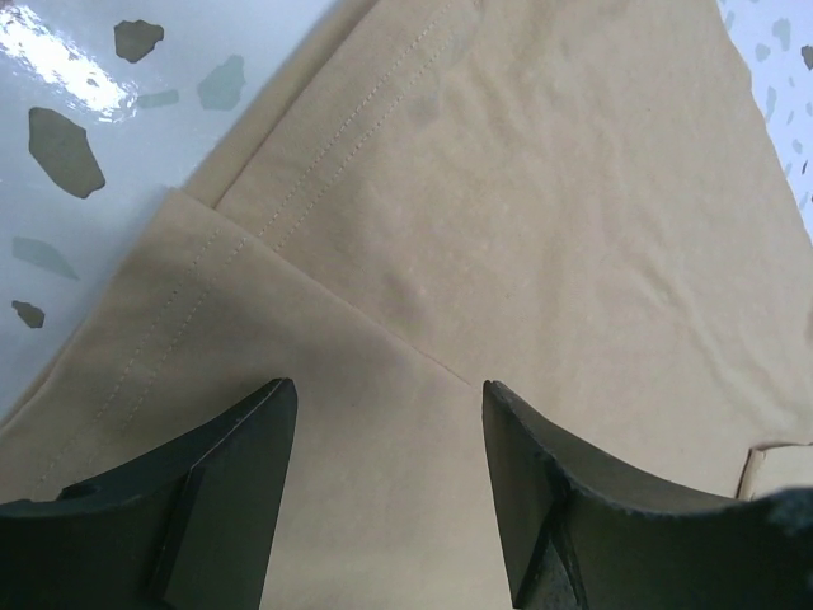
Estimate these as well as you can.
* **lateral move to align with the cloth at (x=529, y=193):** 0.054m to the right
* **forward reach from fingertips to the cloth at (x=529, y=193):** 0.083m
